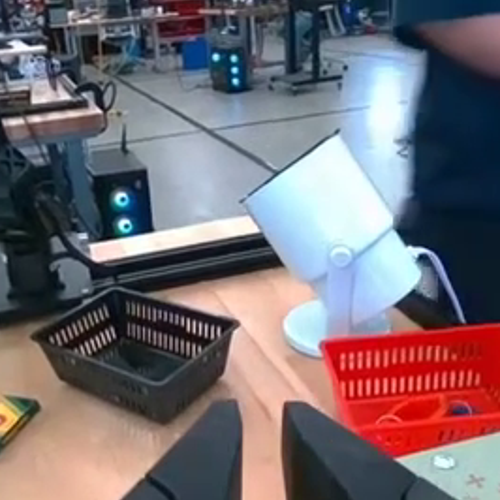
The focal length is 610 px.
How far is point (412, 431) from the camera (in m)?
0.402
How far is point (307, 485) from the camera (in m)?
0.090
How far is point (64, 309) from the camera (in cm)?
69.0
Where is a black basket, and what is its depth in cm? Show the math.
Location: (134, 348)
Edge pixels: (42, 327), (218, 377)
Apparent size = sqrt((218 - 42)^2 + (377 - 327)^2) = 183 px
True size ≈ 16.6 cm
Depth = focal length * true size / apparent size = 610 * 16.6 / 183 = 55.3 cm
